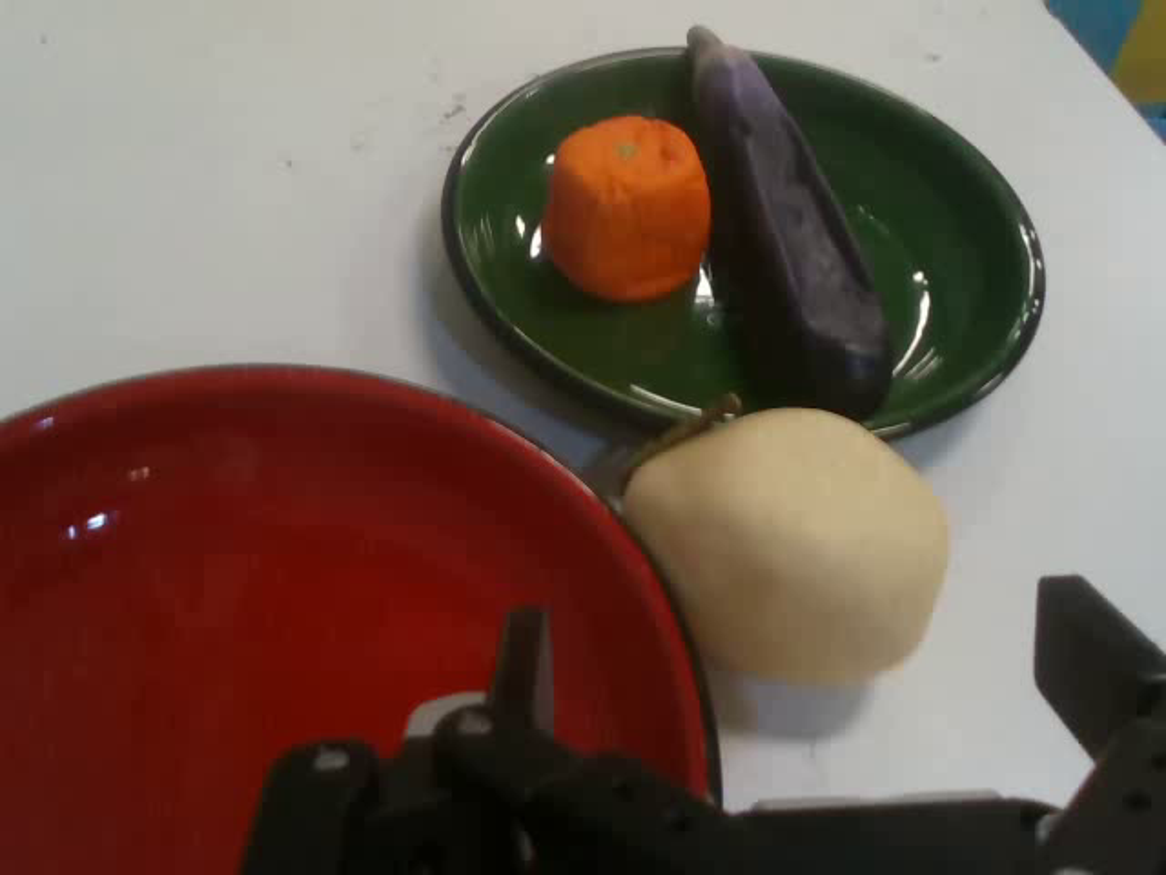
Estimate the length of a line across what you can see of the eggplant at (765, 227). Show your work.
Actual span ≈ 5.3 cm
Endpoints: (710, 250), (836, 200)
Span in the image = sqrt((836 - 710)^2 + (250 - 200)^2) = 136 px
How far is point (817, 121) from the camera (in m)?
0.485
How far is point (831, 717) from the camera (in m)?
0.321
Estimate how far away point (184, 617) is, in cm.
31.9
